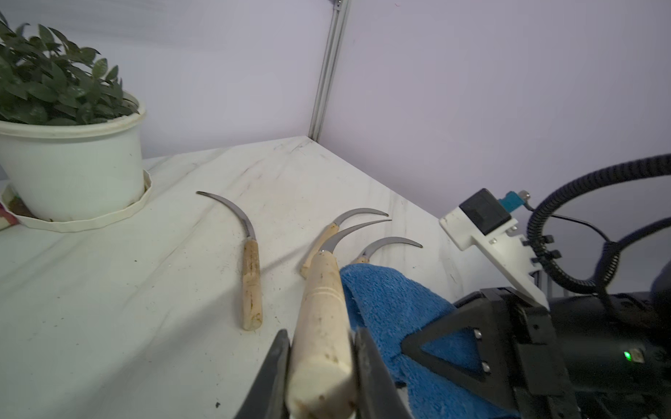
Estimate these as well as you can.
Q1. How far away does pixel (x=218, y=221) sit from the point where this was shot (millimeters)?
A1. That's 406 mm.

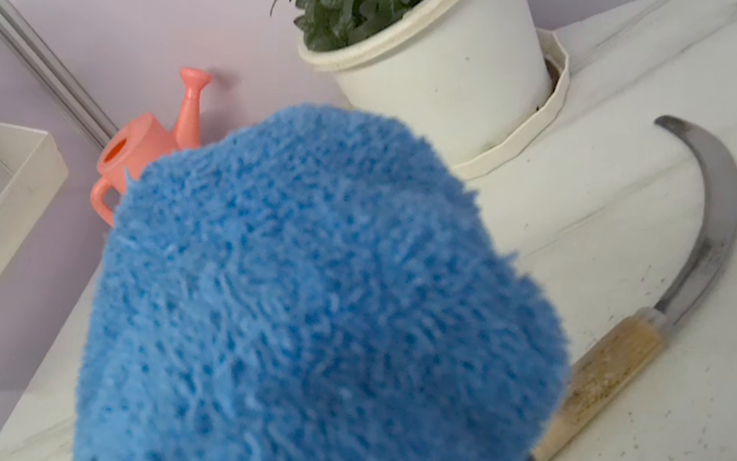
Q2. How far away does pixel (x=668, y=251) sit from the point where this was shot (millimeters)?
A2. That's 383 mm.

